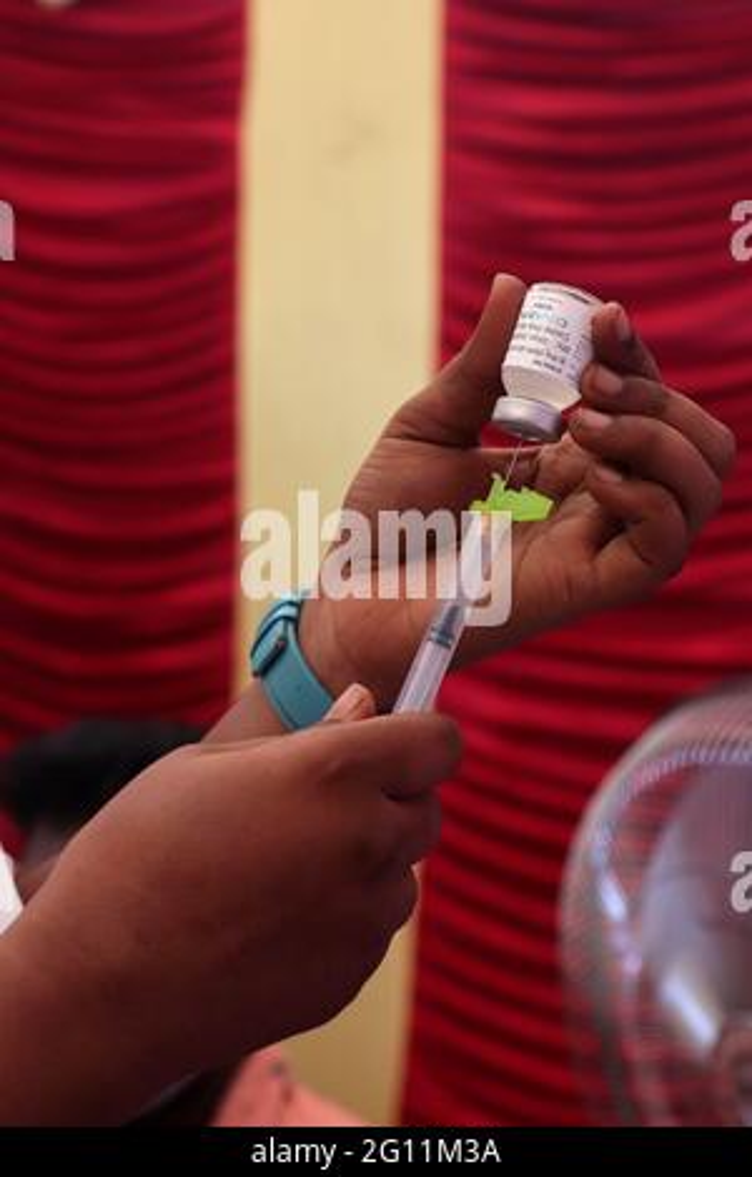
Would a 1 cm slot accommodate the vaccine vial located at (545, 361) widthwise?
a: No
b: Yes
a
I'm curious how wide the blue wristband located at (287, 667) is.
1.7 cm
what length is the vaccine vial located at (545, 361)
a: 2.5 cm
b: 4.7 cm
c: 9.0 cm
d: 17.1 cm
b
Can I get the width of the syringe located at (452, 614)?
0.9 cm
depth of the vaccine vial located at (545, 361)
a: 105.1 cm
b: 63.6 cm
b
